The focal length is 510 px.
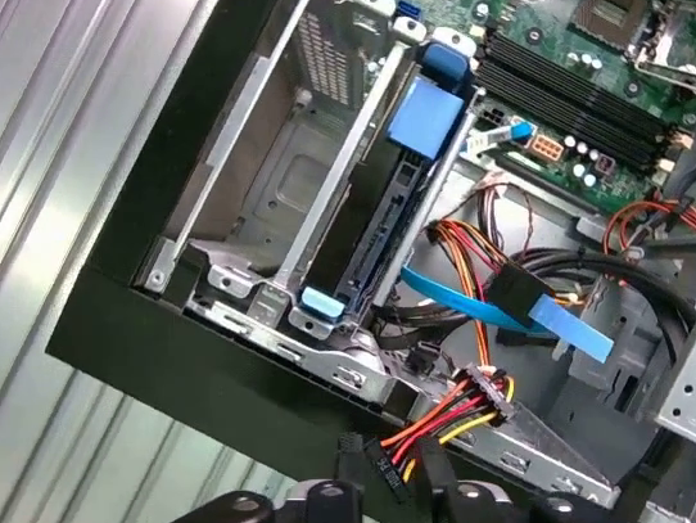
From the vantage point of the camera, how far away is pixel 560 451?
0.788ft

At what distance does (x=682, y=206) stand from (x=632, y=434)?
0.14 metres

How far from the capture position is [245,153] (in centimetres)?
29.7

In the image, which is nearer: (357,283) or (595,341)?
(595,341)

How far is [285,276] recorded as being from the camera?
20.2 cm

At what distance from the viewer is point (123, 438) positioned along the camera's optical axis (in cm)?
36.1

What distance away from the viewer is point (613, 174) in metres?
0.33

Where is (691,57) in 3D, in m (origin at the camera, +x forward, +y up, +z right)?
(0.331, 0.137, 0.230)

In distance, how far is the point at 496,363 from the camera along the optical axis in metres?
0.35

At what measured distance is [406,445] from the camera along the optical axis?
0.18 meters

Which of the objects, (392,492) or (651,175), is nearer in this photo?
(392,492)

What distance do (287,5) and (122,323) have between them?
0.425 ft

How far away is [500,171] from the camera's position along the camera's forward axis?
34.3 cm

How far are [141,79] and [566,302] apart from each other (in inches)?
12.51

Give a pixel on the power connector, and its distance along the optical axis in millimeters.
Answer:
(379,465), 173 millimeters

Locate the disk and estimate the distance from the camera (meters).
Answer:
[385,220], 0.202 meters

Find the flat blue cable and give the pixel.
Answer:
(488, 311)

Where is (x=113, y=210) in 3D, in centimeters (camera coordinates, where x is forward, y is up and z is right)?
(18.1, 1.8, -8.3)

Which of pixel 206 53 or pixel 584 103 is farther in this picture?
pixel 584 103

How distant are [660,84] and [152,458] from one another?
17.10 inches
